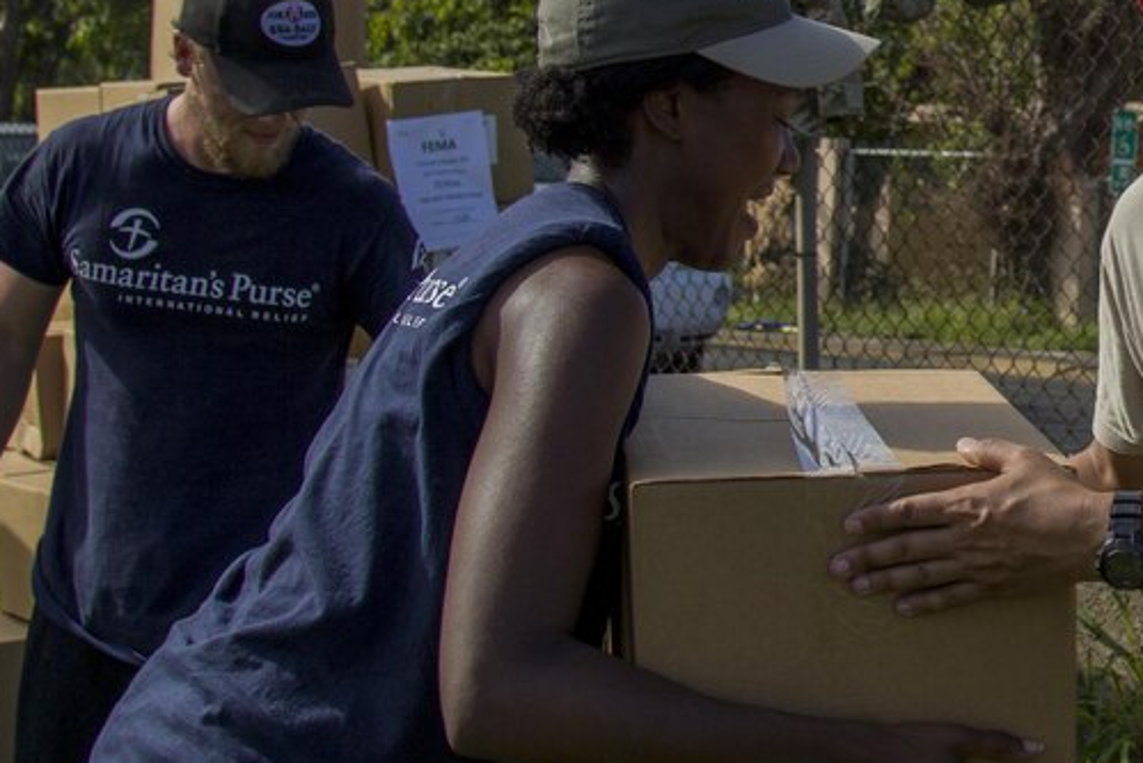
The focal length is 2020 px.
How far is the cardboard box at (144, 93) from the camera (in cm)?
538.3
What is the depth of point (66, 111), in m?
5.86
